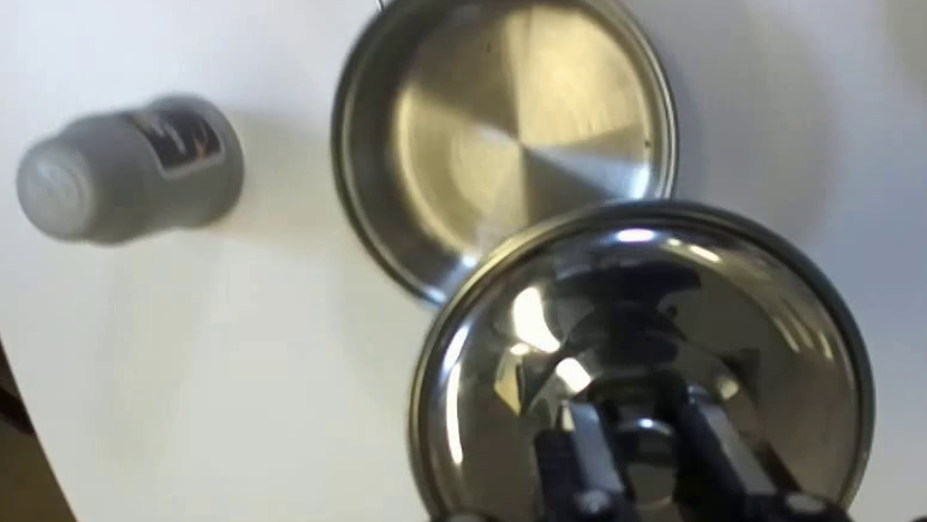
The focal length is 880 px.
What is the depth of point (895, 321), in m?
0.273
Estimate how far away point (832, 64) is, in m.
0.253
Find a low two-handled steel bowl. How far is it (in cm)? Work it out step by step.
Position in the image: (504, 118)
Edge pixels: (333, 159), (630, 18)
Size in pixels = √((630 − 333)² + (159 − 18)²) = 329 px
Real size ≈ 9.4 cm
Distance from the camera = focal length × real size / size in pixels = 880 × 9.4 / 329 = 25.1 cm
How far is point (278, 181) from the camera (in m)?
0.310
